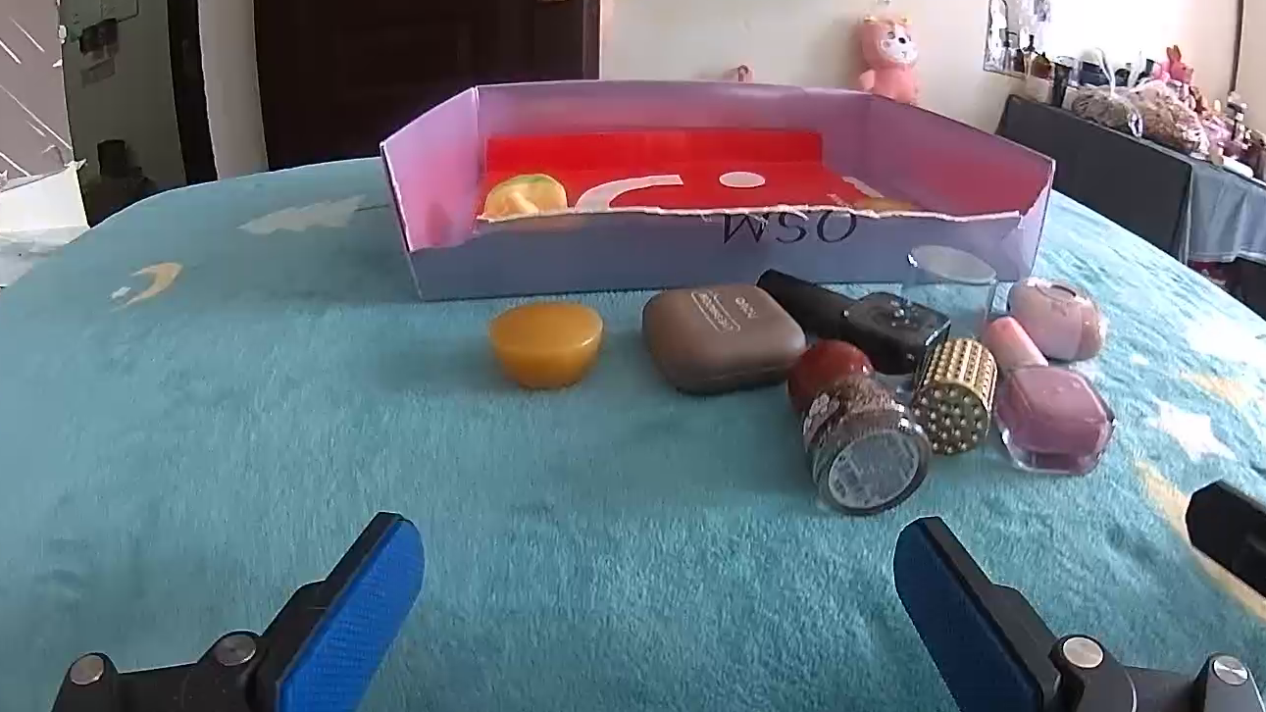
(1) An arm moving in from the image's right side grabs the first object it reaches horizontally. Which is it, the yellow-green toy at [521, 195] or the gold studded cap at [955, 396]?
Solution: the gold studded cap
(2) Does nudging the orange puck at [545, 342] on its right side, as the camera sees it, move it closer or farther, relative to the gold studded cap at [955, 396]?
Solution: farther
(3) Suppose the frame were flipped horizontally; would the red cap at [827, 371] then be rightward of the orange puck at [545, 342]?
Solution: no
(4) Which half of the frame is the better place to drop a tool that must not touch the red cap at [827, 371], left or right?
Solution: left
